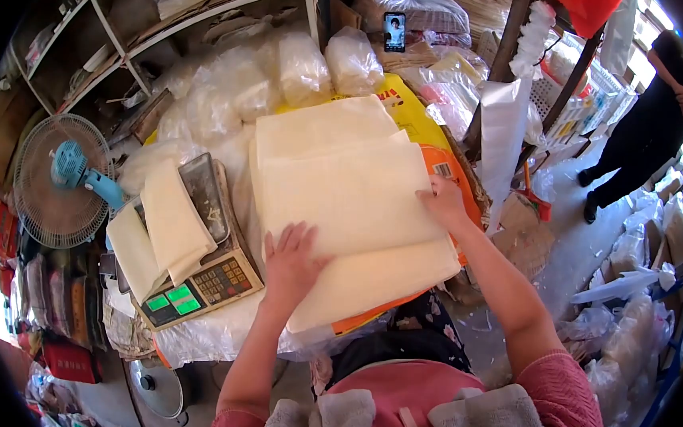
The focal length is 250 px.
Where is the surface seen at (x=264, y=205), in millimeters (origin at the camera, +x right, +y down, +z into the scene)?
(-154, -16, 480)

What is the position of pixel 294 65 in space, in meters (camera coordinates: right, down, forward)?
(-0.127, -0.391, 0.562)

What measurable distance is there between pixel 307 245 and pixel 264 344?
17.3 centimetres

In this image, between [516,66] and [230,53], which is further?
[230,53]

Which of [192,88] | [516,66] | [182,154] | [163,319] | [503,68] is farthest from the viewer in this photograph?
[192,88]

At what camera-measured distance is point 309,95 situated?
0.63 m

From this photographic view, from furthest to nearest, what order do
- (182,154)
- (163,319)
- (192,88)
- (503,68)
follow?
(192,88) > (182,154) > (163,319) > (503,68)

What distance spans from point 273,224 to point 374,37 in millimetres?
851

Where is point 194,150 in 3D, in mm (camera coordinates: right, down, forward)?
(-384, -162, 543)

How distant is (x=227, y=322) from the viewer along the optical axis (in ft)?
1.42

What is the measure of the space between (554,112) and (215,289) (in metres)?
1.05

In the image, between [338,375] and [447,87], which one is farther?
[447,87]

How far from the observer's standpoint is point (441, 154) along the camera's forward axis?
55.4cm

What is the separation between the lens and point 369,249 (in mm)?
406

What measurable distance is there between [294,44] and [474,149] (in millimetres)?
595

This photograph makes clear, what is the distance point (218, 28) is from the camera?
1.17 metres

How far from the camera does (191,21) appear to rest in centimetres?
52.3

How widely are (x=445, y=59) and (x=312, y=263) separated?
808 mm

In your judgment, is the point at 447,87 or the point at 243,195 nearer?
the point at 243,195

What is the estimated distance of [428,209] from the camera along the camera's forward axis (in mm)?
415

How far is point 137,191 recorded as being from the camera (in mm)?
483

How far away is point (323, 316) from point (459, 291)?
2.252 feet

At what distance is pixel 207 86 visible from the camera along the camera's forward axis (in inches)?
22.24
